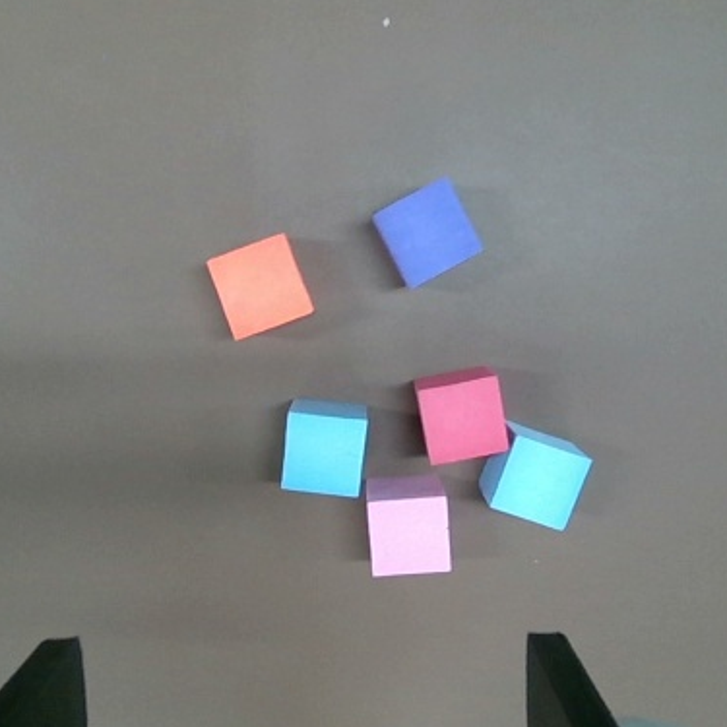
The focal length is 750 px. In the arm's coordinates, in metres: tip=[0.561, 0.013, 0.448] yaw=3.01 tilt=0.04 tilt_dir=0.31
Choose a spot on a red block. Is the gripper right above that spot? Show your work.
Red block: at (460, 402)
Going straight down, the gripper lands at: (357, 374)
Gap right in the picture ≈ 0.078 m
Gap up in the picture ≈ -0.014 m
Picture right, in the arm's axes = (cos(yaw), sin(yaw)) = (cos(3.01), sin(3.01)) = (-0.991, 0.131)
Picture up, in the arm's axes = (-sin(yaw), cos(yaw)) = (-0.131, -0.991)
Move = gap right · picture right + gap up · picture up = 0.078 · (-0.991, 0.131) + (-0.014) · (-0.131, -0.991) = (-0.075, 0.024) m
New position = tip + move = (0.561, 0.013) + (-0.075, 0.024) = (0.486, 0.037) m
Distance to move = √((-0.075)² + 0.024²) = 0.079 m
Lined up (within 0.02 m)? 0.079 ≥ 0.02, so no
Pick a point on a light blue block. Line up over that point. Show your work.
Light blue block: at (326, 431)
Going straight down, the gripper lands at: (357, 374)
Gap right in the picture ≈ -0.022 m
Gap up in the picture ≈ -0.034 m
Picture right, in the arm's axes = (cos(yaw), sin(yaw)) = (cos(3.01), sin(3.01)) = (-0.991, 0.131)
Picture up, in the arm's axes = (-sin(yaw), cos(yaw)) = (-0.131, -0.991)
Move = gap right · picture right + gap up · picture up = -0.022 · (-0.991, 0.131) + (-0.034) · (-0.131, -0.991) = (0.026, 0.031) m
New position = tip + move = (0.561, 0.013) + (0.026, 0.031) = (0.587, 0.044) m
Distance to move = √(0.026² + 0.031²) = 0.040 m
Lined up to begin with (within 0.02 m)? 0.040 ≥ 0.02, so no
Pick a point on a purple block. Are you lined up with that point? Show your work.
Purple block: at (410, 512)
Going straight down, the gripper lands at: (357, 374)
Gap right in the picture ≈ 0.040 m
Gap up in the picture ≈ -0.098 m
Picture right, in the arm's axes = (cos(yaw), sin(yaw)) = (cos(3.01), sin(3.01)) = (-0.991, 0.131)
Picture up, in the arm's axes = (-sin(yaw), cos(yaw)) = (-0.131, -0.991)
Move = gap right · picture right + gap up · picture up = 0.040 · (-0.991, 0.131) + (-0.098) · (-0.131, -0.991) = (-0.027, 0.102) m
New position = tip + move = (0.561, 0.013) + (-0.027, 0.102) = (0.534, 0.115) m
Distance to move = √((-0.027)² + 0.102²) = 0.106 m
Lined up (within 0.02 m)? 0.106 ≥ 0.02, so no
